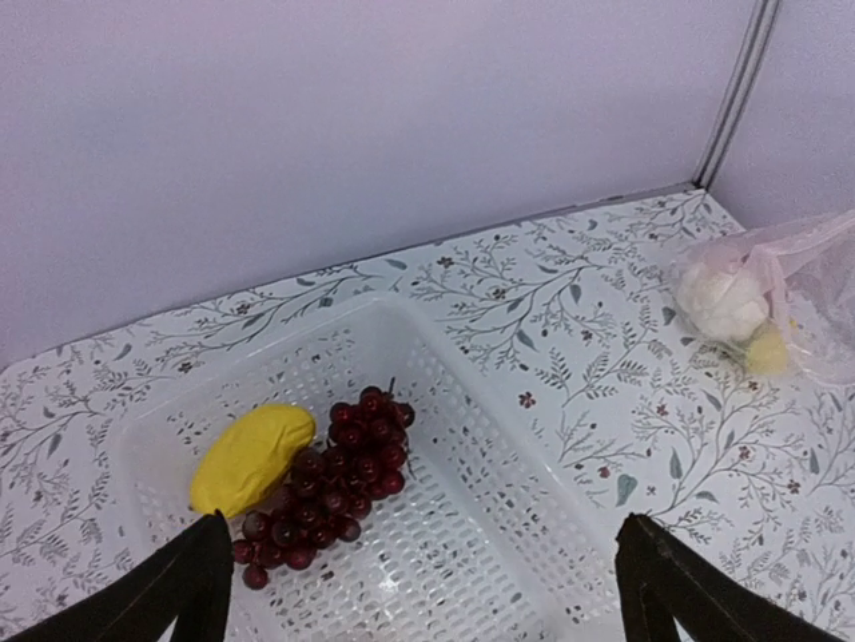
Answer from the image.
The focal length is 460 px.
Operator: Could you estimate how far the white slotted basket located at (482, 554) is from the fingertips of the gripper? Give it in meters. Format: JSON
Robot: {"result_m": 0.275}
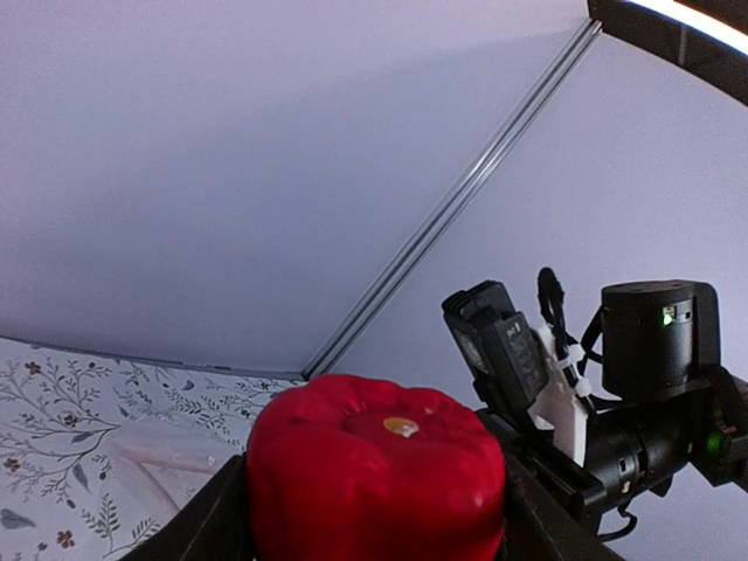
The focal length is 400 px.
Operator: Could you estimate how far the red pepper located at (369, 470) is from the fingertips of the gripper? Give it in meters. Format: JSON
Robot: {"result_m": 0.023}
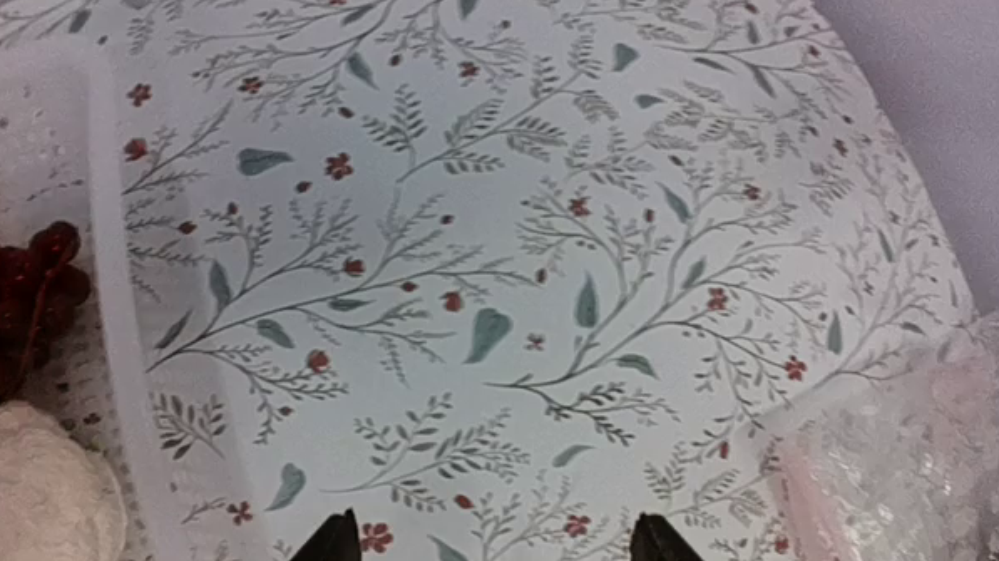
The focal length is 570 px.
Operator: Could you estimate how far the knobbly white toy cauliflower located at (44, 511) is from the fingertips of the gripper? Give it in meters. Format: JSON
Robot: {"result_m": 0.202}
